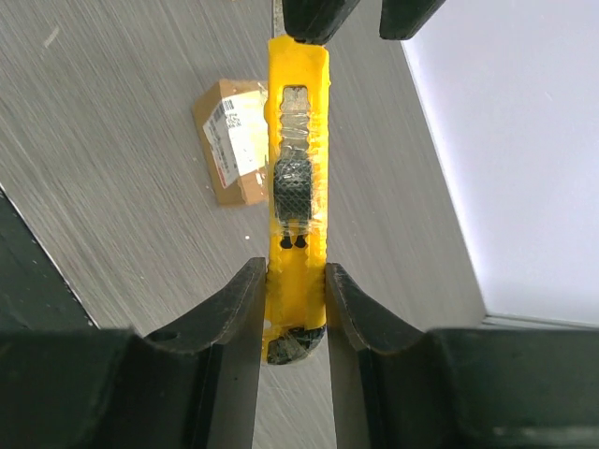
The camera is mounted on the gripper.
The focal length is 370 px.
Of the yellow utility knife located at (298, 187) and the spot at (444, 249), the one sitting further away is the spot at (444, 249).
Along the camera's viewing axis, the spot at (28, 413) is 0.03 m out.
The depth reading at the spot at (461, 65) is 0.70 m.
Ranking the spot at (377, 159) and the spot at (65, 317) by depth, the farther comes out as the spot at (377, 159).
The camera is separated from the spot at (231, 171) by 0.37 m.
